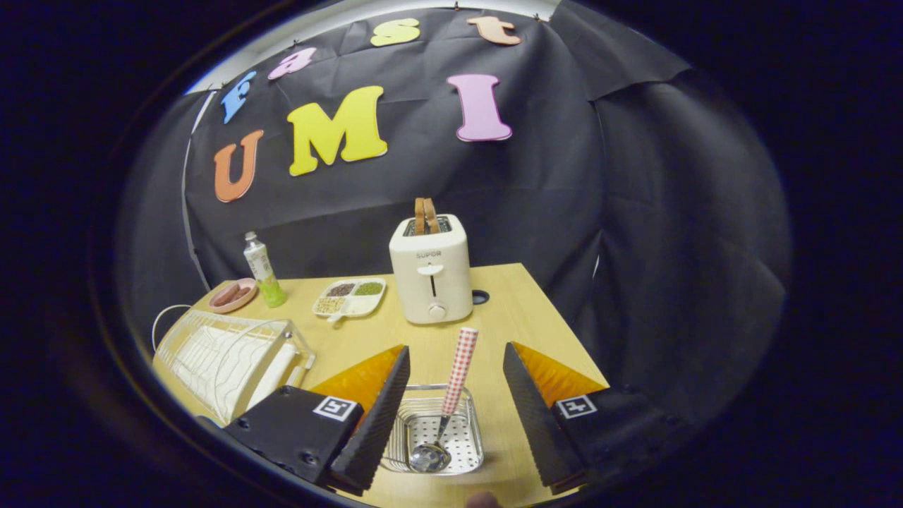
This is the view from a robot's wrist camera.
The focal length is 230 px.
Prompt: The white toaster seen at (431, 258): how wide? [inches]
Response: The white toaster seen at (431, 258): about 4.6 inches.

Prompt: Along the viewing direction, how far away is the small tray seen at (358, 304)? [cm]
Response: Close to 42.5 centimetres.

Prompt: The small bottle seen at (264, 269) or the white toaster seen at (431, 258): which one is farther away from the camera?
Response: The small bottle, by depth.

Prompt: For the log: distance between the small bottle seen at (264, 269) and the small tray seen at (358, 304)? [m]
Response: Just about 0.280 metres.

